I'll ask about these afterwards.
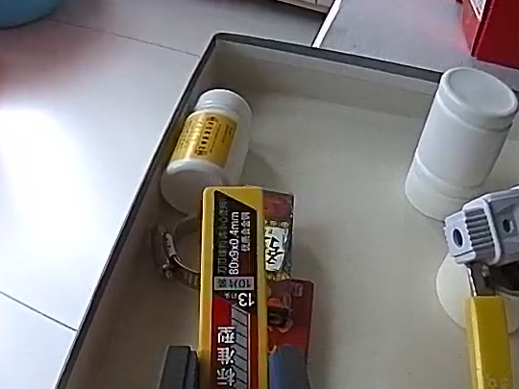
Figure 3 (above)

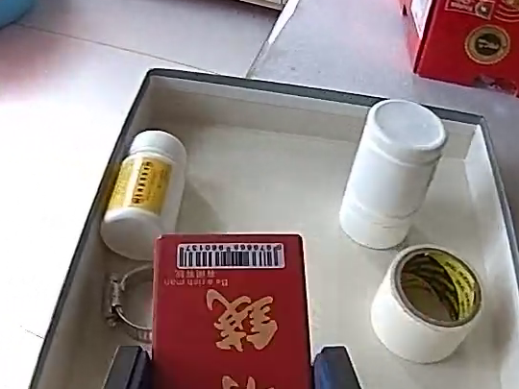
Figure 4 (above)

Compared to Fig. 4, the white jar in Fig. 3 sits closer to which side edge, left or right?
Left
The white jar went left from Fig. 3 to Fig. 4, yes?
No
